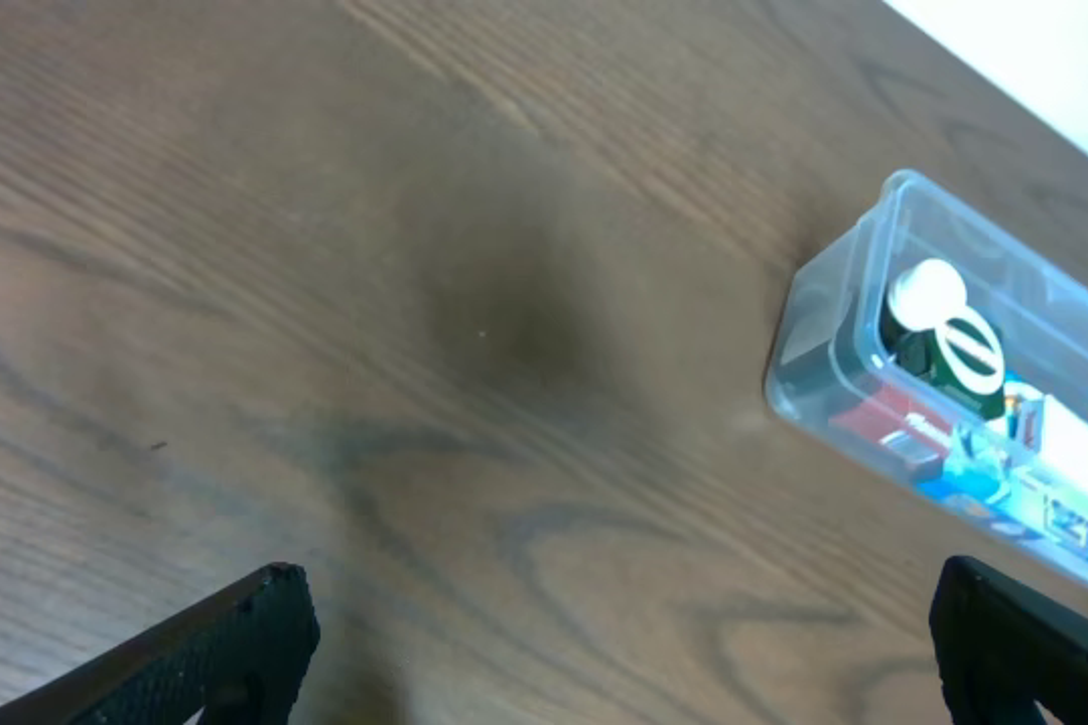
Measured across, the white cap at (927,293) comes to 3.6cm.
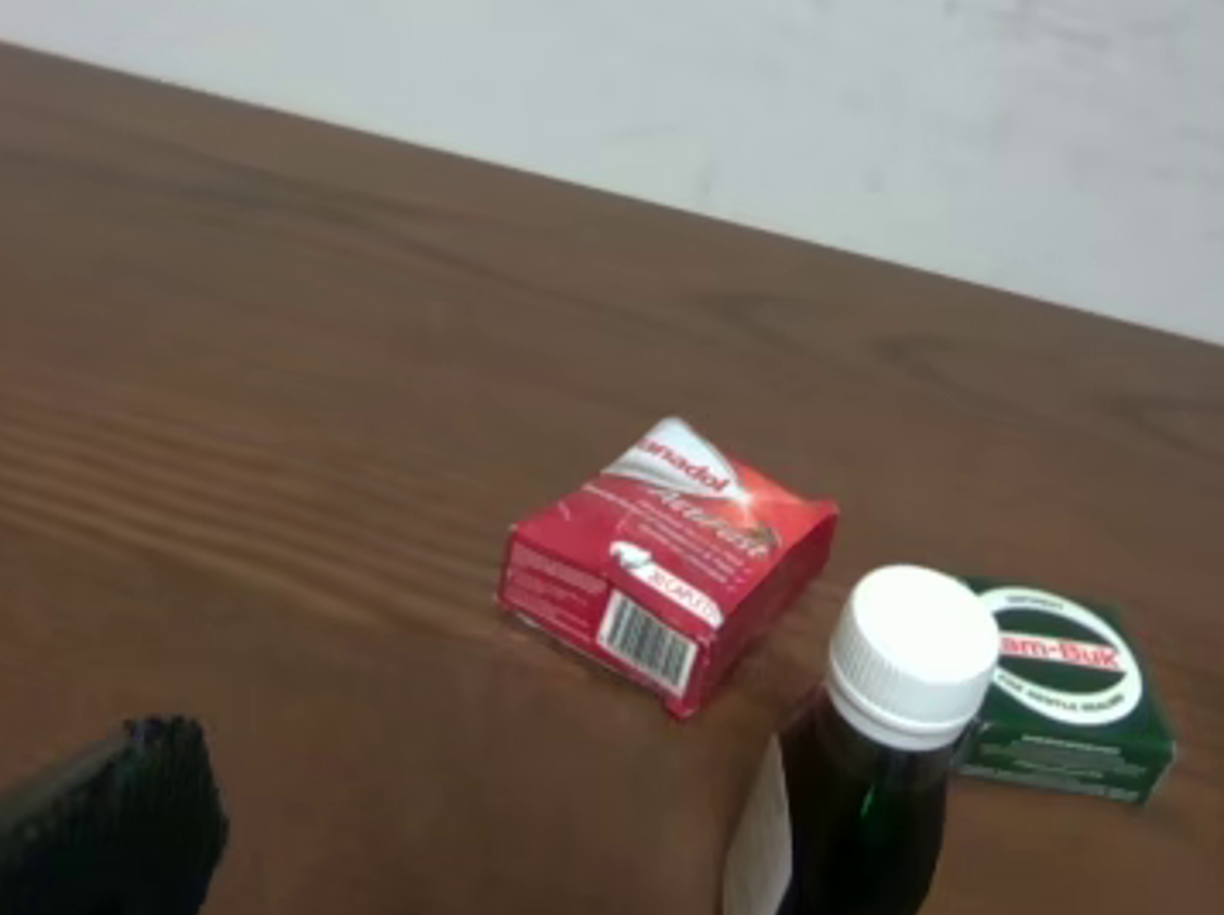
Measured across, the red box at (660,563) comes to 7.1cm.
